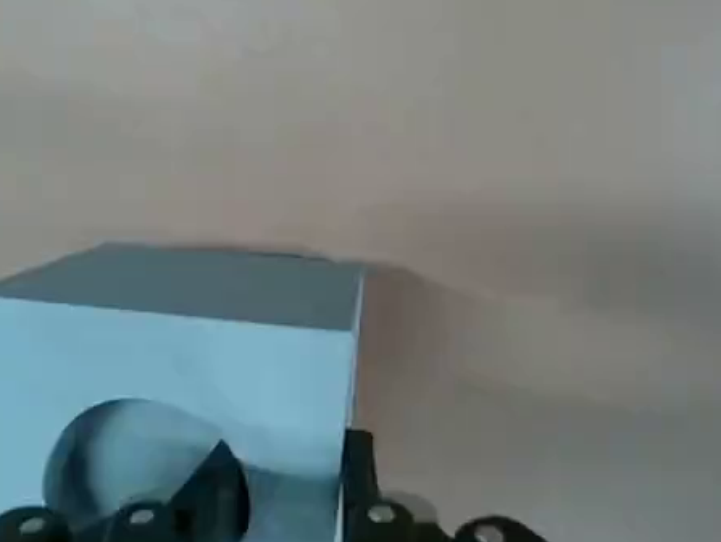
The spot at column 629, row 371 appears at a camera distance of 0.24 meters.
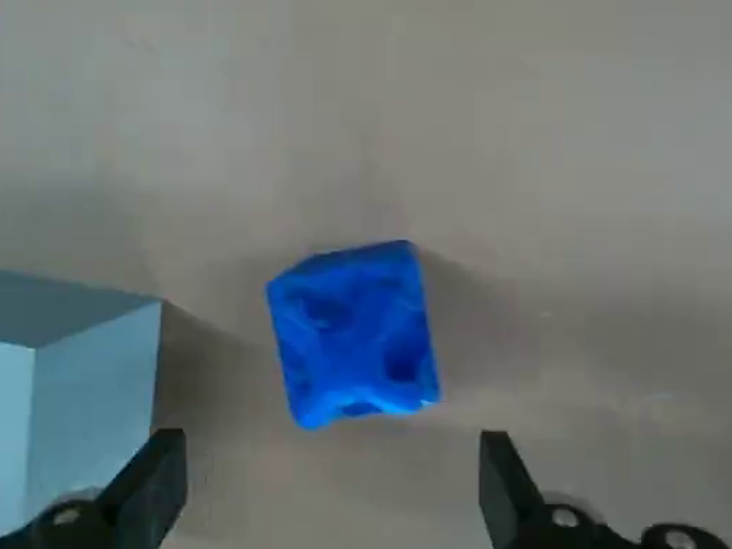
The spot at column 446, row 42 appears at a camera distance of 0.21 meters.
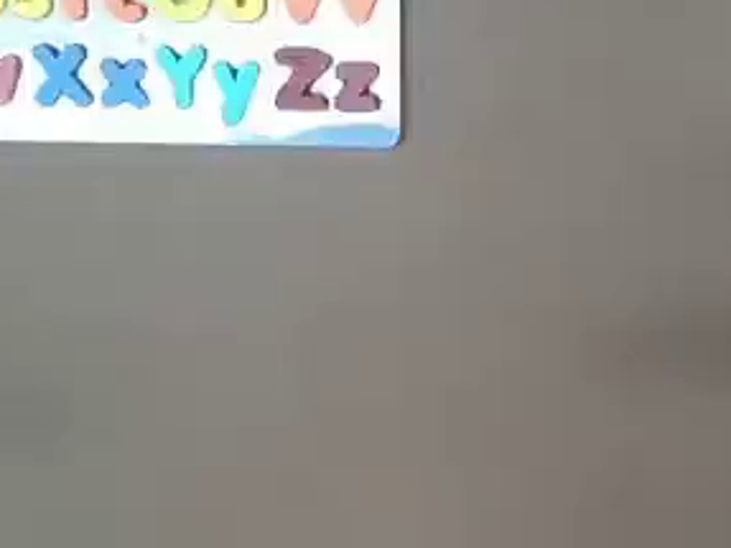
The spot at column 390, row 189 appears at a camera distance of 0.54 meters.
